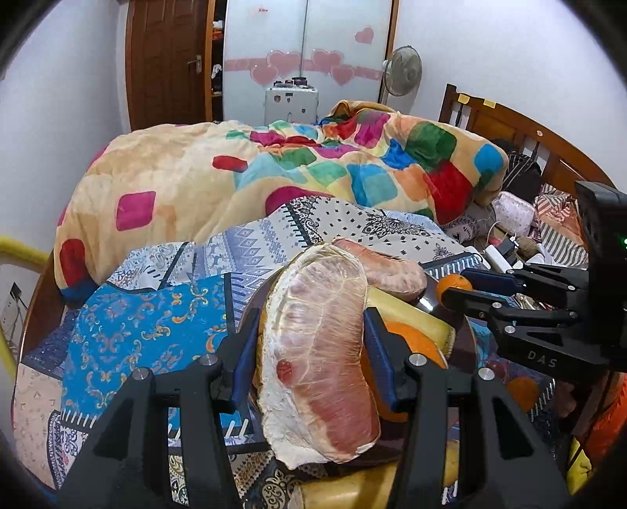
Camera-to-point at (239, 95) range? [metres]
1.506 meters.
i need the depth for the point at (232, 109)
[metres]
1.556 meters.
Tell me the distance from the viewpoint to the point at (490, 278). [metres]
0.162 meters.
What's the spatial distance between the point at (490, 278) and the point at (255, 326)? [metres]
0.183 meters.
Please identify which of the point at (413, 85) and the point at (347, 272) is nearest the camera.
The point at (347, 272).
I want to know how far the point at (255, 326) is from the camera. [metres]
0.104 meters.
